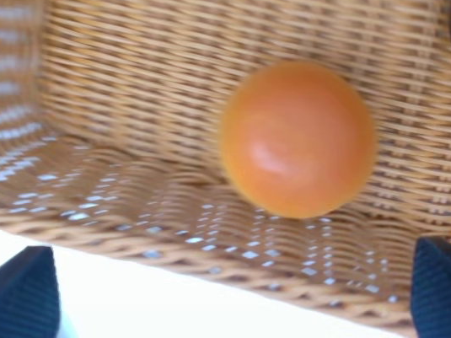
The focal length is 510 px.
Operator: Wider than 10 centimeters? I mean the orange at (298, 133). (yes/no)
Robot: no
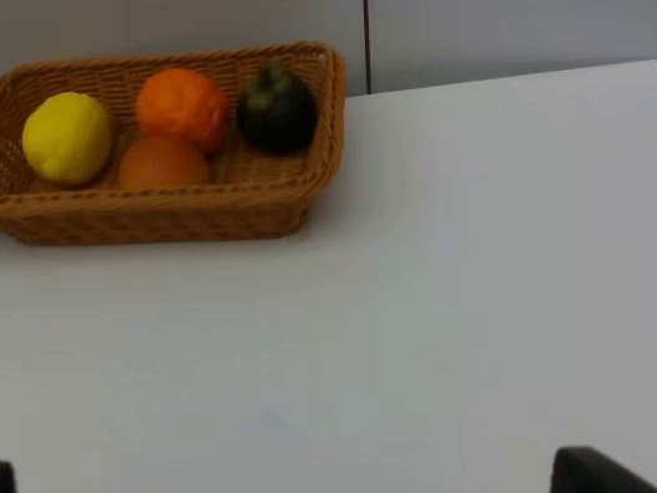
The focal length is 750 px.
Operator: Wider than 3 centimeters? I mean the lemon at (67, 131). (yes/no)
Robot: yes
